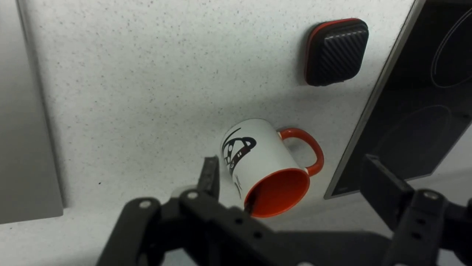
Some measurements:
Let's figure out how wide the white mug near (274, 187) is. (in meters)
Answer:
0.12m.
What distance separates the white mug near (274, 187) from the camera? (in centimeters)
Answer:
36cm.
